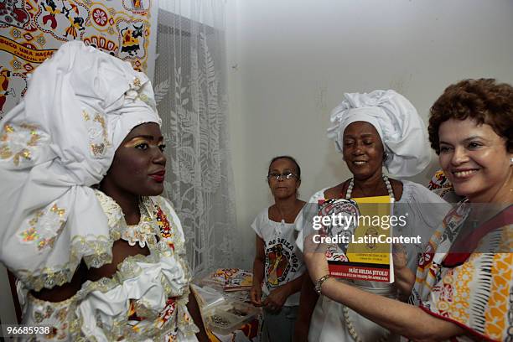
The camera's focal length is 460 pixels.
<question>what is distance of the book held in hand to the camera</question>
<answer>4.8 feet</answer>
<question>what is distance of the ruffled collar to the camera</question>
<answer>4.9 feet</answer>
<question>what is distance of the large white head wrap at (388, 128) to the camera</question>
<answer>6.1 feet</answer>
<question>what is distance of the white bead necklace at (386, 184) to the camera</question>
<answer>6.0 feet</answer>
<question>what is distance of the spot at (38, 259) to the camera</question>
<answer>4.1 feet</answer>
